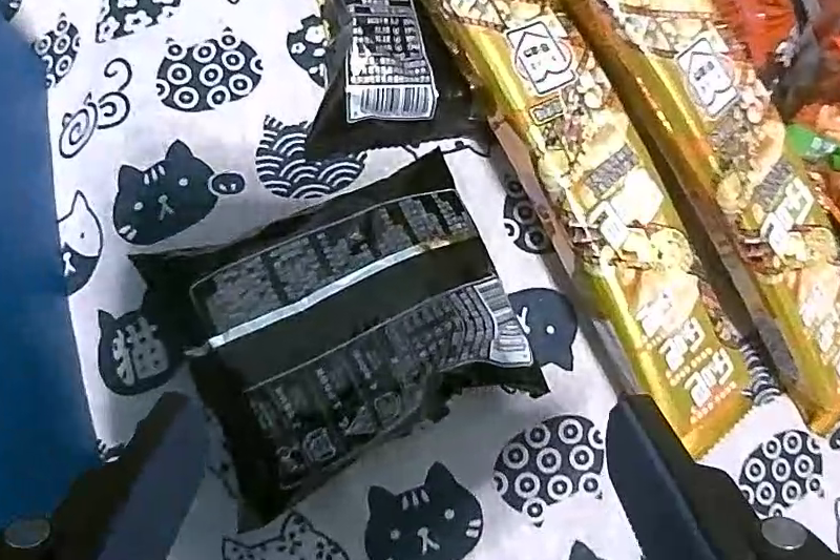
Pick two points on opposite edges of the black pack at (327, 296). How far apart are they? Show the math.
Physical size ~ 7.0 cm
Endpoints: (292, 219), (392, 436)
Size in pixels = sqrt((392 - 292)**2 + (436 - 219)**2) = 239 px
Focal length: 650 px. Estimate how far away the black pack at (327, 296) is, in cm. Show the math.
Distance = focal length * physical size / size in pixels = 650 * 7.0 / 239 = 19.0 cm
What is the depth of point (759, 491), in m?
0.199
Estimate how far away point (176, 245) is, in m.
0.208
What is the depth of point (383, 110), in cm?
21.6
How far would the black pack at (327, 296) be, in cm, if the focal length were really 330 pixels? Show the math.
Distance = focal length * physical size / size in pixels = 330 * 7.0 / 239 = 9.7 cm
